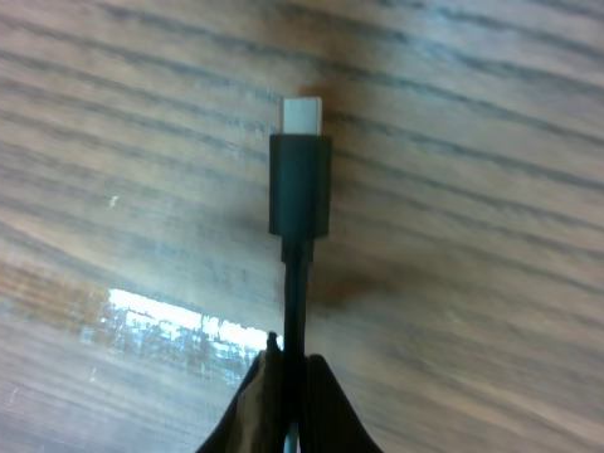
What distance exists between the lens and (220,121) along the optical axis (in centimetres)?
9.5

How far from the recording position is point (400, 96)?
0.302 ft

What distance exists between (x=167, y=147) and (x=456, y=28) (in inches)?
2.76

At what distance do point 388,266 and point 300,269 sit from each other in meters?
0.03

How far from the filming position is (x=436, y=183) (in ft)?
0.32

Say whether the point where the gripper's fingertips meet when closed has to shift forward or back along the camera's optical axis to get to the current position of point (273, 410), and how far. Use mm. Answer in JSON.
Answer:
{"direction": "back", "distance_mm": 28}

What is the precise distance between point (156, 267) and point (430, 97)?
8.1cm

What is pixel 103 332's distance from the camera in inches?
4.64

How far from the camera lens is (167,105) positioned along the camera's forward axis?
0.311ft

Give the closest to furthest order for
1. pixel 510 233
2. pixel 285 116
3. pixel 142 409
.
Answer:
pixel 285 116
pixel 510 233
pixel 142 409

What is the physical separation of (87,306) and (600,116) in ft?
0.46

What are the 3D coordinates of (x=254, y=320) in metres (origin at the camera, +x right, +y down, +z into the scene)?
(-0.013, 0.026, 0.114)

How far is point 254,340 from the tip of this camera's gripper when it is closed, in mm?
25

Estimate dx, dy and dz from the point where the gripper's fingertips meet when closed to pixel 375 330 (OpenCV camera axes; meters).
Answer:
(0.021, -0.005, 0.019)

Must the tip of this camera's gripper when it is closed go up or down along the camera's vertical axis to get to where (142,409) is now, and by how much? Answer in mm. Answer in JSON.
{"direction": "down", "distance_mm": 23}

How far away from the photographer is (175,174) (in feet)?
0.33

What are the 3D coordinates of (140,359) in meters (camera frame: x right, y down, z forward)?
(-0.048, 0.039, 0.121)

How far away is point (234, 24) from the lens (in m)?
0.09

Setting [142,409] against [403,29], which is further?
[142,409]

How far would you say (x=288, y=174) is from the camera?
8.1cm

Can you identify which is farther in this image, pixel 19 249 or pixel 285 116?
pixel 19 249

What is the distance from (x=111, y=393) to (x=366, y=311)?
8.3 cm

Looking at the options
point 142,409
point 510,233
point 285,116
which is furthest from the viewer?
point 142,409

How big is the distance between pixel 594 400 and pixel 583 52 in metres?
0.10

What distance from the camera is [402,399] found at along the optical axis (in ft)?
0.40

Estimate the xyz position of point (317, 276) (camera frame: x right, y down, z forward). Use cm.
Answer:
(0.4, 1.3, 10.8)
